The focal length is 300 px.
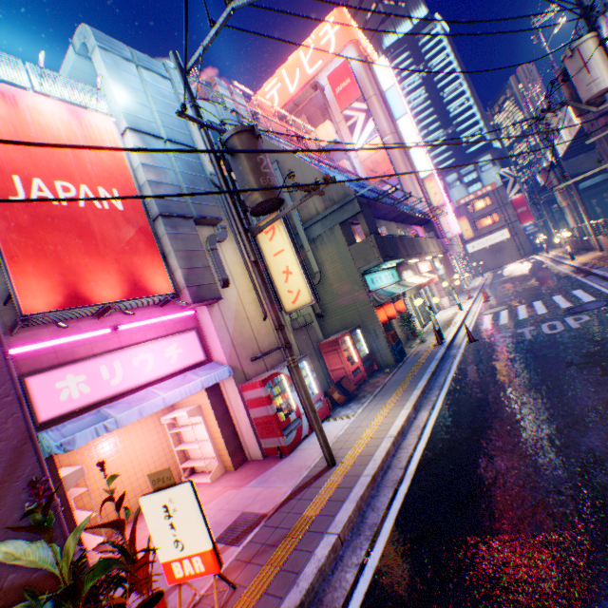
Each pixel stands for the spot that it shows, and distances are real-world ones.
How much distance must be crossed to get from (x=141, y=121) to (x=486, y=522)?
1144 centimetres

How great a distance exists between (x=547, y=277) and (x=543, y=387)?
734 inches

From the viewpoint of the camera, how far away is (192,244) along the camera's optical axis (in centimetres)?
838

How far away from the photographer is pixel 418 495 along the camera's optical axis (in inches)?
194

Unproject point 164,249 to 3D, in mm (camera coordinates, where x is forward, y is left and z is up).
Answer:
(8023, 3673, 1442)

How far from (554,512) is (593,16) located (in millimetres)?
12655

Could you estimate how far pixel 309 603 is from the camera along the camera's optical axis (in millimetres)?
3719

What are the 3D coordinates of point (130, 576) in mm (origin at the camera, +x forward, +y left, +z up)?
(3688, 2103, -3301)

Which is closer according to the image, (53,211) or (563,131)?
(53,211)

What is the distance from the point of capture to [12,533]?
11.0 feet

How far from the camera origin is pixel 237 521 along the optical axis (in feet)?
19.2

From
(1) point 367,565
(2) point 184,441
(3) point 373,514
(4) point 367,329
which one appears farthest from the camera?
(4) point 367,329

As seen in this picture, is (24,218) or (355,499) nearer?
(355,499)

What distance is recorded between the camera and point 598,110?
942 centimetres

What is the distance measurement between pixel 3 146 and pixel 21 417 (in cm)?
551

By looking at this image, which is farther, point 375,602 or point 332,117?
point 332,117

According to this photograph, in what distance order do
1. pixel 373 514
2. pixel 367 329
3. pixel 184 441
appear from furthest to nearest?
pixel 367 329 > pixel 184 441 > pixel 373 514

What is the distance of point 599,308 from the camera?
1052 cm

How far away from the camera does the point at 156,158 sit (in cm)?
842

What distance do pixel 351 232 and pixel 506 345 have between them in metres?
7.91

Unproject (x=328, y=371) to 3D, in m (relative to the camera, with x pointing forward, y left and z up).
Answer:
(12.05, -0.96, -2.69)

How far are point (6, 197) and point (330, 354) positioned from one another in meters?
9.86

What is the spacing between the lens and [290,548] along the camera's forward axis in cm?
455
